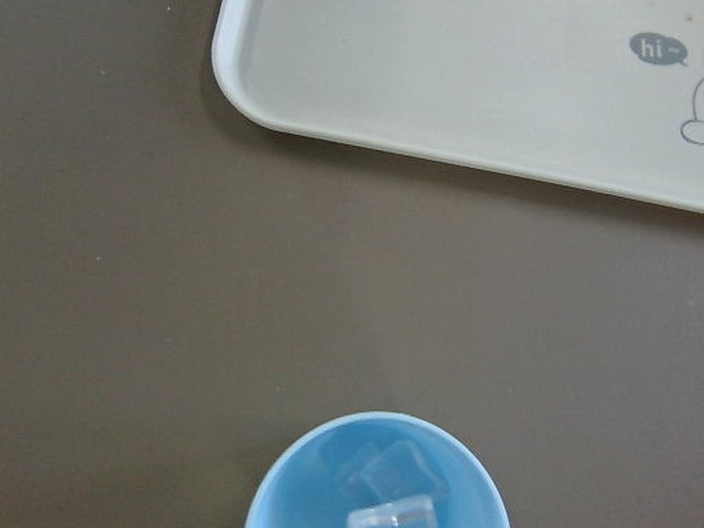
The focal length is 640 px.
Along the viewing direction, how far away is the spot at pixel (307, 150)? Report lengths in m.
about 0.283 m

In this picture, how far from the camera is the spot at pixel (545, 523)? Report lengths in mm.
about 266 mm

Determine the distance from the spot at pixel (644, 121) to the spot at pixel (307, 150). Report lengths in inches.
about 6.2 in

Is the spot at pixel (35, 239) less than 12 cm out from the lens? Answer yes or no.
no

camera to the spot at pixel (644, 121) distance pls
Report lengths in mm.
about 295 mm

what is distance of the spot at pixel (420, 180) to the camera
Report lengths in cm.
about 28.4 cm

